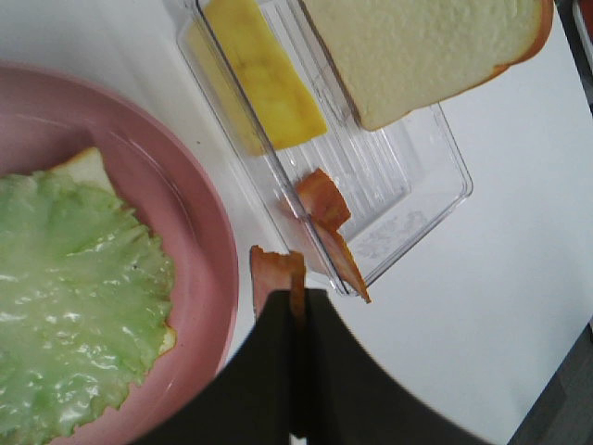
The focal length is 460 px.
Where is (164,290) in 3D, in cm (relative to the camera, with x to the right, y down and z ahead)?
(-6.5, 4.4, 23.0)

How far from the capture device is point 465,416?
1.283 feet

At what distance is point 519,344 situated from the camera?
0.43 meters

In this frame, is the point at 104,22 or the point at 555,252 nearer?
the point at 104,22

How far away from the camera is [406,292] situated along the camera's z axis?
14.22 inches

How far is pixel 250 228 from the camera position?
0.950 ft

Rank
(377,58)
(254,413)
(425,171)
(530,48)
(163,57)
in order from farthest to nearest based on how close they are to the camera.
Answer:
(425,171) > (377,58) > (163,57) > (530,48) > (254,413)

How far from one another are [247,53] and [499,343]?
0.35 metres

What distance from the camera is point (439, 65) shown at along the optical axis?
0.906 ft

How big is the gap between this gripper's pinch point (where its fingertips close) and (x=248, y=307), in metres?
0.17

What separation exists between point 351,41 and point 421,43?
0.156 ft

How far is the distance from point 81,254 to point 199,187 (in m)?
0.07

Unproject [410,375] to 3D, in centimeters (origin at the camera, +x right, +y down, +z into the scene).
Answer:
(9.1, 13.6, 35.9)

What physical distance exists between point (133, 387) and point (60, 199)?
0.339ft

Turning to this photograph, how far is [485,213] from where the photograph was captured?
0.42 metres

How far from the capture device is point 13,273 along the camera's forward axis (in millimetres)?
198

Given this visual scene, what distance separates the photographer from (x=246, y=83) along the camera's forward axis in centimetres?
23.1

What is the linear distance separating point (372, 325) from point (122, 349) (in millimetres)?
187

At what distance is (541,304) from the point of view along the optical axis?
1.501 ft

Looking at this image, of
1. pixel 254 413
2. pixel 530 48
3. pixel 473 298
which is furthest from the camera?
pixel 473 298

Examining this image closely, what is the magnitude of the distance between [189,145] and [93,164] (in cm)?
6.3

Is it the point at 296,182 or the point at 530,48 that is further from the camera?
the point at 296,182

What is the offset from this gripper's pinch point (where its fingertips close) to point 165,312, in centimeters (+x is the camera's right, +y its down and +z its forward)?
(-6.4, 2.3, 10.8)

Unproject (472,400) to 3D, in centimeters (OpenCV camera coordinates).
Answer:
(15.2, 17.0, 39.6)

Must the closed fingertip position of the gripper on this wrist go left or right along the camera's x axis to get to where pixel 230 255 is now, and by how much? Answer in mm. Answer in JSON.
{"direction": "left", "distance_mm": 35}

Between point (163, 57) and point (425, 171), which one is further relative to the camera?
point (425, 171)

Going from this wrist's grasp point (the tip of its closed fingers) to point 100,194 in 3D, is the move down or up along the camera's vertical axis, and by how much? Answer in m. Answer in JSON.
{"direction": "up", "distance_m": 0.036}
